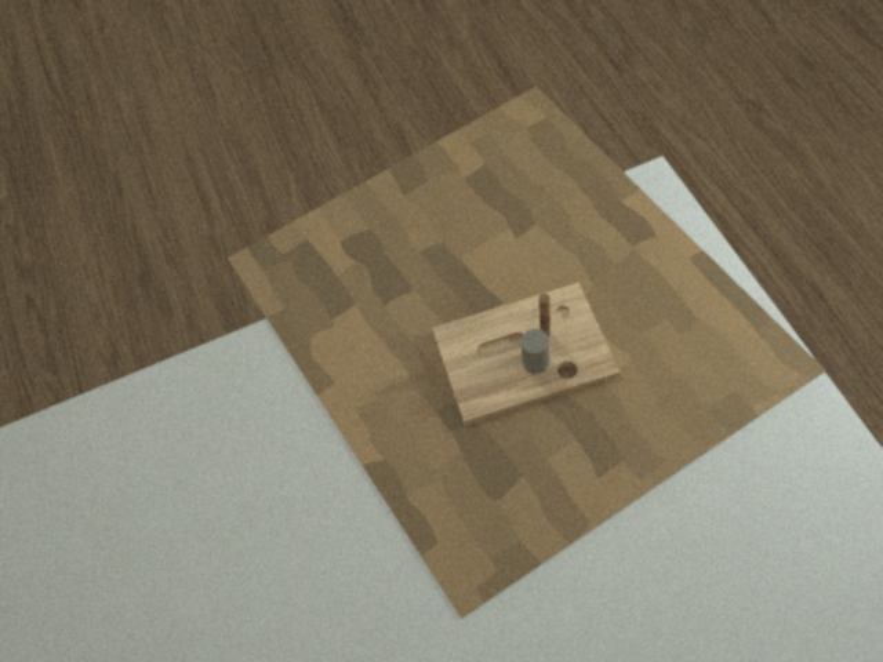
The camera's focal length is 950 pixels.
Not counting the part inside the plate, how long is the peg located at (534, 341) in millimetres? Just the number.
41

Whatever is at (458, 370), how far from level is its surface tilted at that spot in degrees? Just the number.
0

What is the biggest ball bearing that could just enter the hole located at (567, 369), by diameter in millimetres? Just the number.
20

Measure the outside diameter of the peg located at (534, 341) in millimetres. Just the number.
27

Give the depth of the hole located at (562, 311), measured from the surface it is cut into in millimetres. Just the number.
5

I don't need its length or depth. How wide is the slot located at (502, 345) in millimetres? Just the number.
18

